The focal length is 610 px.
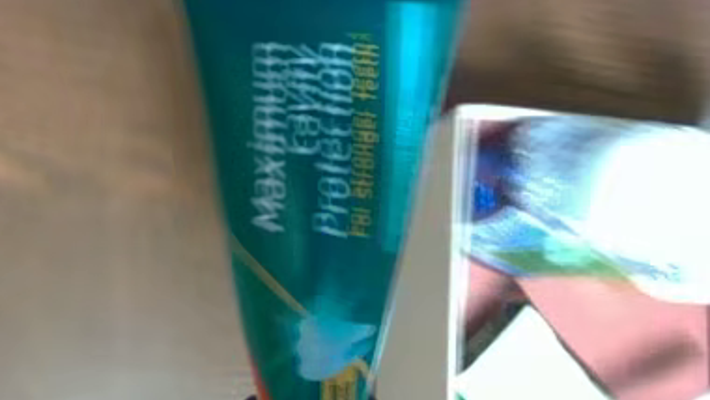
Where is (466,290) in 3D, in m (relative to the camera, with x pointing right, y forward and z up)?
(0.056, 0.316, -0.046)

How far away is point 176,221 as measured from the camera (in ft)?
0.925

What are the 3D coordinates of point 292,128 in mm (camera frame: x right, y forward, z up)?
(-7, 63, 7)

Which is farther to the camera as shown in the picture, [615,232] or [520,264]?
[520,264]

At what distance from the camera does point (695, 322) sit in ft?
1.143

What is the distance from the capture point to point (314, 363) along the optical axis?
0.066m

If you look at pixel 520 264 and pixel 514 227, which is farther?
pixel 520 264

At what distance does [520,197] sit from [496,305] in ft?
0.361

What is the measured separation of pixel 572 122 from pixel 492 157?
30mm

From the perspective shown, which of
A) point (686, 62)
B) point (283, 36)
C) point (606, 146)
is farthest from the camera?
point (686, 62)

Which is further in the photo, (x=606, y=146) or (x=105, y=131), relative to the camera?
(x=105, y=131)

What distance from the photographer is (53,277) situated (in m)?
0.263

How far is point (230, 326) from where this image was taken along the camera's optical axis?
0.282 m

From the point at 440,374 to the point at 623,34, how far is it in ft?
0.810

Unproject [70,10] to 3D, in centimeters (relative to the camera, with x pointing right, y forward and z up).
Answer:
(-13.8, 28.2, 9.2)

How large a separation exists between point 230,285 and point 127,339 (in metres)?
0.053

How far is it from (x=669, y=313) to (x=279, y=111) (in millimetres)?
341

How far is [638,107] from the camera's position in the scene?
361 mm

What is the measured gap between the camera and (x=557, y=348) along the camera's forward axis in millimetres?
296

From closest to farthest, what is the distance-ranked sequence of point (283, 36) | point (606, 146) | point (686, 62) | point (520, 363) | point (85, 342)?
point (283, 36) < point (606, 146) < point (85, 342) < point (520, 363) < point (686, 62)

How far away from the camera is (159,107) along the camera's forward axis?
287mm

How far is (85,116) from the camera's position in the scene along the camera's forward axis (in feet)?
0.908

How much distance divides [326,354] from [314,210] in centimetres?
1.6
